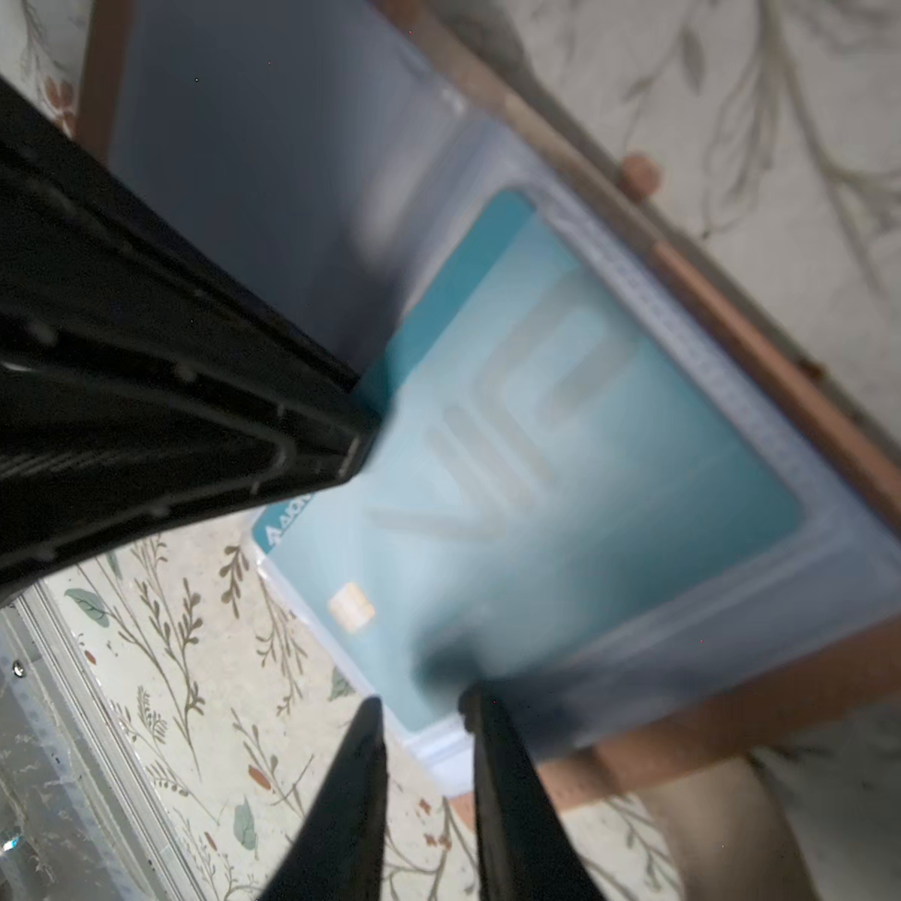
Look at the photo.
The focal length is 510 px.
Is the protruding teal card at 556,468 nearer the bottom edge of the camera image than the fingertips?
No.
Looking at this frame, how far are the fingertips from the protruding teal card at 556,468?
5.4 centimeters.
